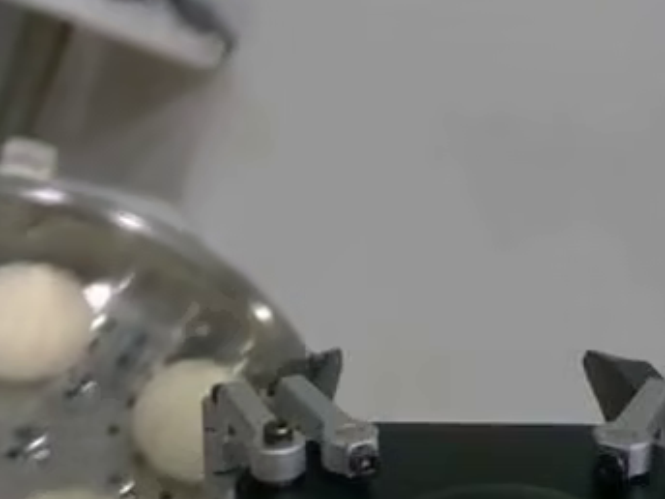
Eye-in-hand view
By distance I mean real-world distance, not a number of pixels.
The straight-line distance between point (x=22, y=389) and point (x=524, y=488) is 31.7 cm.
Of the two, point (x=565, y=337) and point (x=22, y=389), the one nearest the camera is point (x=22, y=389).
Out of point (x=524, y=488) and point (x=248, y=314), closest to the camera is point (x=524, y=488).
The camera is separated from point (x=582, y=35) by 47.2 cm.
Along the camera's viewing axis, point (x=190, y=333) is 42.4 cm out.
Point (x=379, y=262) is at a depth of 64.7 cm.
